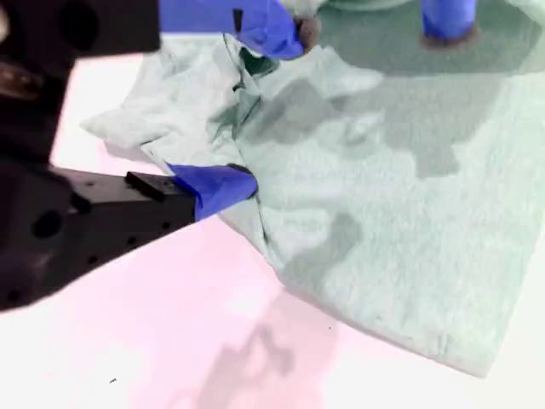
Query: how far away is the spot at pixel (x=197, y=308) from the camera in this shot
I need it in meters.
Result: It's 0.21 meters away.
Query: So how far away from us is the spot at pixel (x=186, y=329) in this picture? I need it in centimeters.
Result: Around 21 centimeters.
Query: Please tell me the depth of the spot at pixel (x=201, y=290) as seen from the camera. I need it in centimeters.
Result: Approximately 21 centimeters.
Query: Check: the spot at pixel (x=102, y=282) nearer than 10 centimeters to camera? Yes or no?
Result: no
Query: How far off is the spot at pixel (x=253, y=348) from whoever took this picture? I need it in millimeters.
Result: 185 millimeters or so.
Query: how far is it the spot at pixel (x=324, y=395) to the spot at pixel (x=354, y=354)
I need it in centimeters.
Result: They're about 2 centimeters apart.
